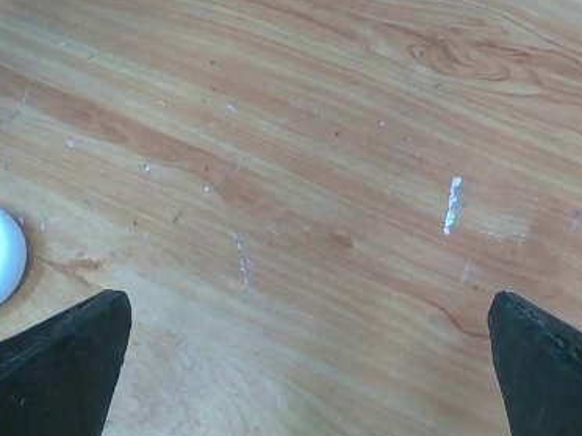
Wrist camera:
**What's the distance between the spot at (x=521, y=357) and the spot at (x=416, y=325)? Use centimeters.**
My estimate is 11.0 centimeters.

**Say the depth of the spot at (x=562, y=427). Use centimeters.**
That's 10.1 centimeters.

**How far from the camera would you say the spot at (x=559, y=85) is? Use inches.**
The spot at (x=559, y=85) sits about 10.3 inches away.

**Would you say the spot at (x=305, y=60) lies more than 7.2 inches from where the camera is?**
yep

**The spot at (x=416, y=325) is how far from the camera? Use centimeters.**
That's 23.3 centimeters.

